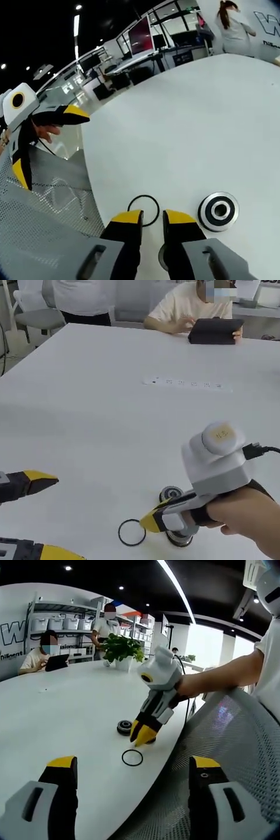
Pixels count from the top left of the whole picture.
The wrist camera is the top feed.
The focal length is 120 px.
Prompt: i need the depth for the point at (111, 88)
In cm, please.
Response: 359.7

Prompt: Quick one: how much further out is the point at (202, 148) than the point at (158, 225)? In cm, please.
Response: 4.9

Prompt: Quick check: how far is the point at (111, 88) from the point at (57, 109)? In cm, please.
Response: 386.3

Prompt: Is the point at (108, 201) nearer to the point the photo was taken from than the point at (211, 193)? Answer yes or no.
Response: no

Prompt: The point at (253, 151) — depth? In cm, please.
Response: 12.1

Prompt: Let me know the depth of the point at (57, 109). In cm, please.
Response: 16.4

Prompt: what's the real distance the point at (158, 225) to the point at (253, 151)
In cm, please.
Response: 16.8

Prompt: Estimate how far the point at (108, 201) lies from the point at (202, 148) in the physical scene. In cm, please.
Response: 16.3

